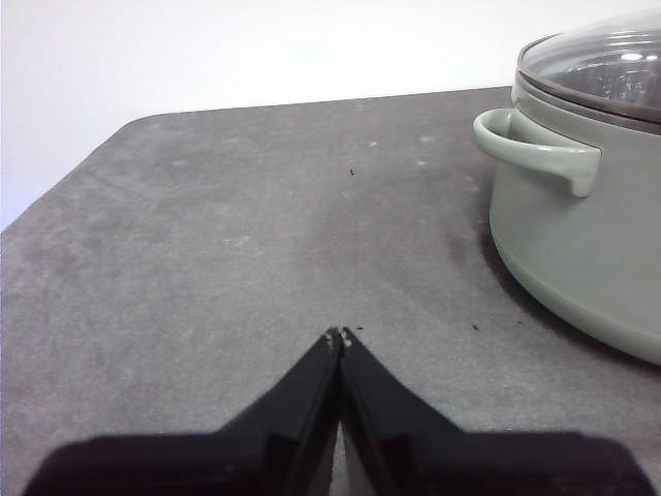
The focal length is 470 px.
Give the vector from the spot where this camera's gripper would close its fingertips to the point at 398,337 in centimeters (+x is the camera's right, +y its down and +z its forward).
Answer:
(3.8, 2.9, 16.4)

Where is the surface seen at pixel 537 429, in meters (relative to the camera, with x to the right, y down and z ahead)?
(0.100, 0.090, 0.236)

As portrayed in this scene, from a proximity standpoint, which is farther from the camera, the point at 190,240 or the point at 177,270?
the point at 190,240

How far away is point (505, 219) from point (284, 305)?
16.0cm

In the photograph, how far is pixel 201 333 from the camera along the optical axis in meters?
0.313

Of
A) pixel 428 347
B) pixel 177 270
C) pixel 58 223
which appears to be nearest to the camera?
pixel 428 347

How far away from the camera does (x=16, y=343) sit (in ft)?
1.048

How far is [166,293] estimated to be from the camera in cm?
35.3

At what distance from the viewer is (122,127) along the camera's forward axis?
72.0cm

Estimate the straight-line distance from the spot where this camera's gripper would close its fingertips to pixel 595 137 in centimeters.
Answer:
16.5

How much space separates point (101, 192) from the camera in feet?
1.688

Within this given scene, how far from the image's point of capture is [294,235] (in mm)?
410

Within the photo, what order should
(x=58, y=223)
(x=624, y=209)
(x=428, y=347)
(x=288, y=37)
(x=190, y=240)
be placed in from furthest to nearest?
1. (x=288, y=37)
2. (x=58, y=223)
3. (x=190, y=240)
4. (x=428, y=347)
5. (x=624, y=209)

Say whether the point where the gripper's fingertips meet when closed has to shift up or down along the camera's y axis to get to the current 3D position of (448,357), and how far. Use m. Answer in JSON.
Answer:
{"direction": "down", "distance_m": 0.038}

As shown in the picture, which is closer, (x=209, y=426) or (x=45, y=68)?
(x=209, y=426)

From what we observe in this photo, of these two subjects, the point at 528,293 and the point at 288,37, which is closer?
the point at 528,293

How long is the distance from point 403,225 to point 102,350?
0.250 m

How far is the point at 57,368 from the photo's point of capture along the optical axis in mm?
296

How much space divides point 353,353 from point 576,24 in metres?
0.772

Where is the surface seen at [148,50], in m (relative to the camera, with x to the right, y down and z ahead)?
(-0.280, -0.293, 0.695)

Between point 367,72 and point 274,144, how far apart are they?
0.226 meters

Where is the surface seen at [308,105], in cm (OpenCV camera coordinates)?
(-4.6, -22.1, 72.7)

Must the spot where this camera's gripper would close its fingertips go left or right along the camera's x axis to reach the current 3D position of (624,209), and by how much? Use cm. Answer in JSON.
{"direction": "right", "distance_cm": 13.1}

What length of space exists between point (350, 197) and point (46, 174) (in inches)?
23.98

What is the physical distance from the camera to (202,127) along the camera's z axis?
679mm

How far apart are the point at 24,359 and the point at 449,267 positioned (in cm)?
29.8

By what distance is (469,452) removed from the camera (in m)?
0.054
